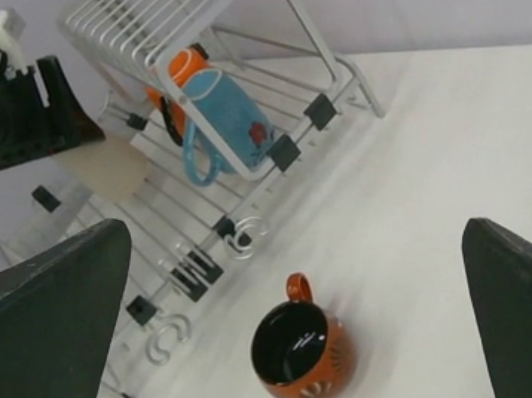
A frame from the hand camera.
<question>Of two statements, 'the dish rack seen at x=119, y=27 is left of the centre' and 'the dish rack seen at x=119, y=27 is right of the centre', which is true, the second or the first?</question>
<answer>The first</answer>
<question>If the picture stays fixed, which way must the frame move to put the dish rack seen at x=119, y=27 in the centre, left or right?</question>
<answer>Left</answer>
